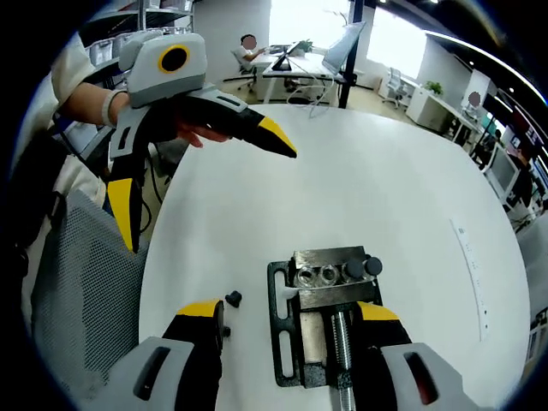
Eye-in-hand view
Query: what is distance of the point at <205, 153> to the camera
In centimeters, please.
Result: I'd say 34.1 cm.
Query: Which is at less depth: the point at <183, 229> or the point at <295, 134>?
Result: The point at <183, 229> is closer.
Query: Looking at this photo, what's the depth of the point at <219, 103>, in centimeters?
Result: That's 14.7 cm.
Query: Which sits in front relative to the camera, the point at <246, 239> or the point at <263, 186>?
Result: The point at <246, 239>.
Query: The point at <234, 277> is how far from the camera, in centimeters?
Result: Somewhere near 20.4 cm.
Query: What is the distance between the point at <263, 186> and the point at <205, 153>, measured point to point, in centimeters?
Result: ~16.4 cm
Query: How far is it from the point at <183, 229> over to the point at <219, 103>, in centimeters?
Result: I'd say 18.0 cm.
